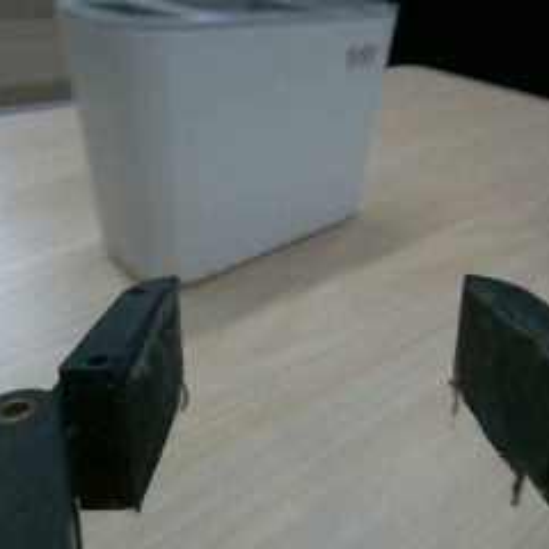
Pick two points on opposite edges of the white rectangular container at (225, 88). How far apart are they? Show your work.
Actual span ≈ 14.1 cm
Opposite edges: (85, 140), (369, 140)
Span in pixels = 369 − 85 = 284 px
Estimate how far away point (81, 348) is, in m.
0.07
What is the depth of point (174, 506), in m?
0.14
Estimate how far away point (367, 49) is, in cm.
22.6
